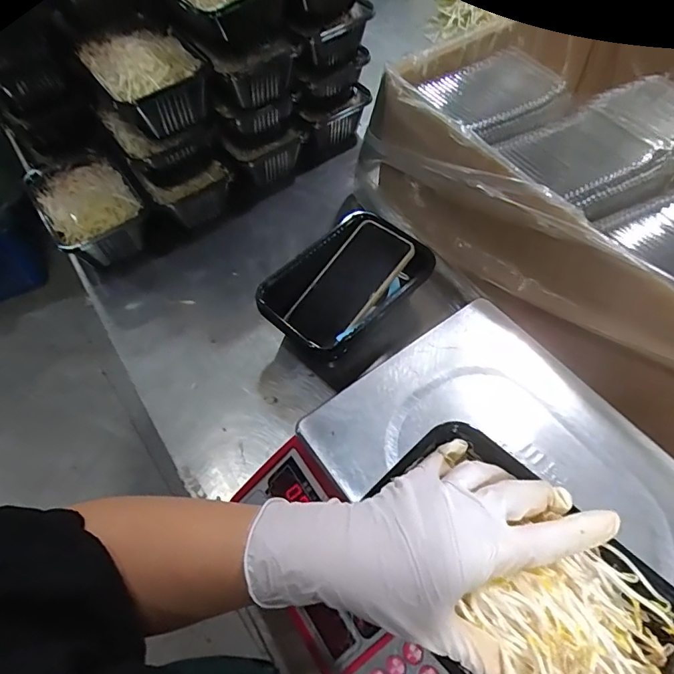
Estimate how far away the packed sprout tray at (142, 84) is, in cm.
56.7
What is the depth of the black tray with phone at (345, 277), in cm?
55.4
